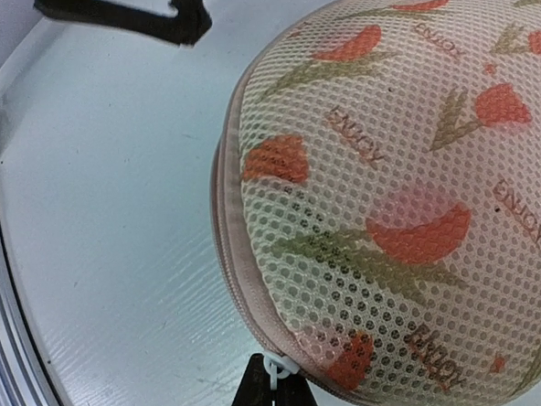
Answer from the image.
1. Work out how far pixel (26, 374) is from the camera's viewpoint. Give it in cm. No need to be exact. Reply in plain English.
From the lens, pixel (26, 374) is about 18 centimetres away.
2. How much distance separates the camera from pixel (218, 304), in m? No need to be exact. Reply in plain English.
Pixel (218, 304) appears at a camera distance of 0.16 metres.
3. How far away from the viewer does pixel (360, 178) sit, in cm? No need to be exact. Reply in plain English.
In camera coordinates, pixel (360, 178) has a depth of 8 centimetres.
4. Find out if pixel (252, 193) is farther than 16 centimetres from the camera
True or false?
false
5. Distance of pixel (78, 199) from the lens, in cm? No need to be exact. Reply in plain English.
In camera coordinates, pixel (78, 199) has a depth of 20 centimetres.
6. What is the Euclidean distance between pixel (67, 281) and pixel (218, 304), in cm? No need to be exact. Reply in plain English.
Pixel (67, 281) and pixel (218, 304) sit about 13 centimetres from each other.
